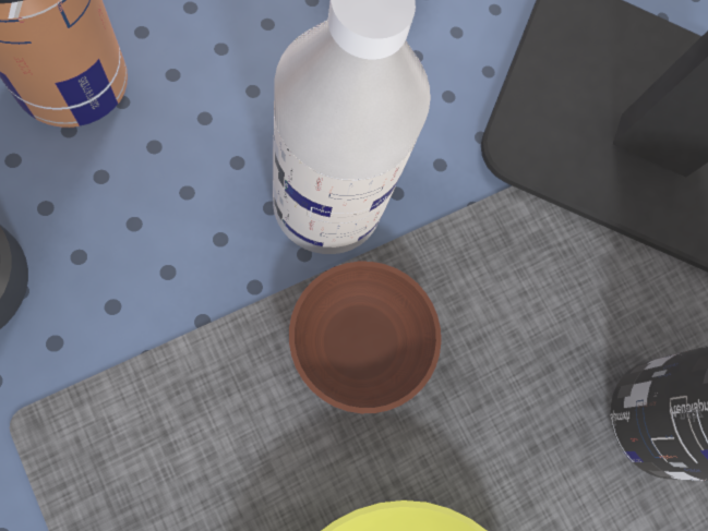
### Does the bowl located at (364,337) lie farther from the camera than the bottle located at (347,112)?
yep

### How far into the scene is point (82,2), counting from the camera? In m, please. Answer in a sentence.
I'd say 0.34 meters.

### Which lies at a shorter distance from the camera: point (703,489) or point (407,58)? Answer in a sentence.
The closer one is point (407,58).

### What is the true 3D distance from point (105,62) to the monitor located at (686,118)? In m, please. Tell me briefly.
0.34 meters

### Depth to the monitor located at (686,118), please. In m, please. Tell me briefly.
Approximately 0.40 meters.

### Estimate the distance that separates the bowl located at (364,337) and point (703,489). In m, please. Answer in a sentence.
My estimate is 0.23 meters.

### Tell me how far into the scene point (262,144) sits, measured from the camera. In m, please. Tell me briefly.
0.44 meters or so.

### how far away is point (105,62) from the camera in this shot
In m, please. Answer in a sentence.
Its depth is about 0.39 meters.

